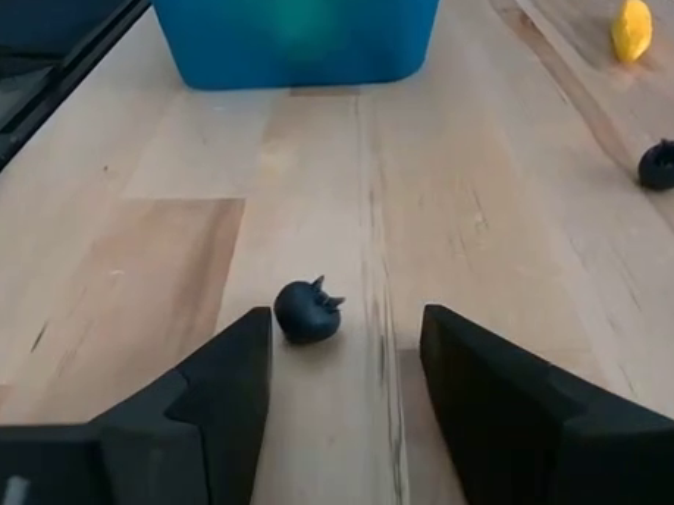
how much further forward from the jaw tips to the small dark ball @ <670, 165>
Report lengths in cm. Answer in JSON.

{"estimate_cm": 5}

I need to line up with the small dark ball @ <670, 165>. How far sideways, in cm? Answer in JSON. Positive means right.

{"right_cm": 10}

